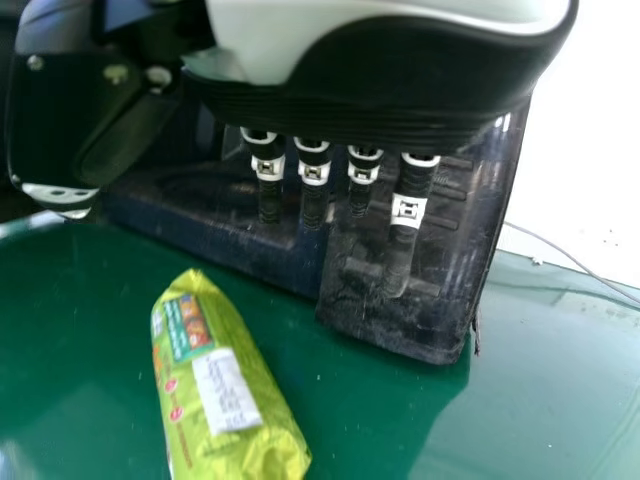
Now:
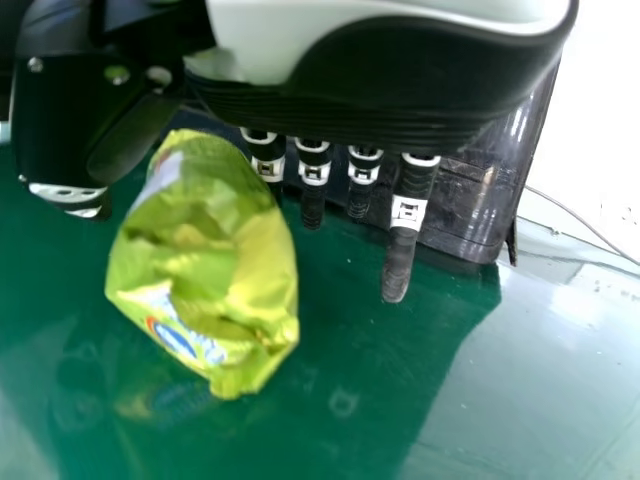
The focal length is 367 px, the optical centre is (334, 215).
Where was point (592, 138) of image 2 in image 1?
[569, 167]
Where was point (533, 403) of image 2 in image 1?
out of view
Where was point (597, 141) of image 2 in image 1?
[574, 170]
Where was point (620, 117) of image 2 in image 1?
[597, 143]
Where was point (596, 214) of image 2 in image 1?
[577, 242]
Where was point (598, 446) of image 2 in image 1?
out of view
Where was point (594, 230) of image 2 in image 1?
[575, 258]
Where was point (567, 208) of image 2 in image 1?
[547, 239]
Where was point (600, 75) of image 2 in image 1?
[575, 102]
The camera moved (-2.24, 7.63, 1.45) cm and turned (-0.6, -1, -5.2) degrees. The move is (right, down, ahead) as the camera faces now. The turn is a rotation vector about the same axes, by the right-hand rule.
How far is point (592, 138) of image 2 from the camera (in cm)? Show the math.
Same point in image 1: (569, 167)
Lens distortion: too large to triangulate
Depth by eye ≈ 48.7 cm
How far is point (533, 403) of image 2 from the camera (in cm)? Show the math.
Same point in image 1: out of view, so can't triangulate
Depth by eye ≈ 10.9 cm
